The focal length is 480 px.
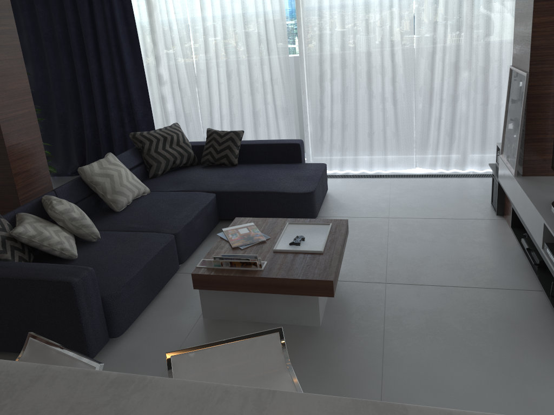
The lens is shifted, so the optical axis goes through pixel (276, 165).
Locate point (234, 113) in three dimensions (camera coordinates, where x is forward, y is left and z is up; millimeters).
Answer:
(5477, 487, 593)

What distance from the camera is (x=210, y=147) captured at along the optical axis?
481 cm

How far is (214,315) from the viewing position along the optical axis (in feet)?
9.26

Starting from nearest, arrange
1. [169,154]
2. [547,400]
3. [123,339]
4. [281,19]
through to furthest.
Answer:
[547,400] → [123,339] → [169,154] → [281,19]

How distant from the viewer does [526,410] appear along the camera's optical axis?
2.01 m

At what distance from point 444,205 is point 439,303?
156cm

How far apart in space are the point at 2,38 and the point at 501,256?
4453 mm

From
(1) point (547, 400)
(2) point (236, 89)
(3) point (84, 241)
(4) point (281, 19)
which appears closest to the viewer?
(1) point (547, 400)

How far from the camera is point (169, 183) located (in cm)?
440

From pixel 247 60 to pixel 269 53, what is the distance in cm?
27

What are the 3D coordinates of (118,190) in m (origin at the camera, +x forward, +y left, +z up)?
(3.82, 1.26, -0.20)

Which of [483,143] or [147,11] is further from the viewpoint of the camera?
[147,11]

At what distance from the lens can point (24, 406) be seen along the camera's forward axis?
4.02ft

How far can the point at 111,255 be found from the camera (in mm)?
3040

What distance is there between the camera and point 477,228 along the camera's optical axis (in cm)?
369

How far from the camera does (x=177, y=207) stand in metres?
3.80

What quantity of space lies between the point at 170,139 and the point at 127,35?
155 cm

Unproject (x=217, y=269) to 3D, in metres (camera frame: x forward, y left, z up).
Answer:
(2.71, 0.34, -0.59)

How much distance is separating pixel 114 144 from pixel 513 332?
15.7ft

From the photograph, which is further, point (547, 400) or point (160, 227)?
point (160, 227)

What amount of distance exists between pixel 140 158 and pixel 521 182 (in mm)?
3316

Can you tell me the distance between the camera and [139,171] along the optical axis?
4.57 metres

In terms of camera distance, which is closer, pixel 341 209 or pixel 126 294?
pixel 126 294
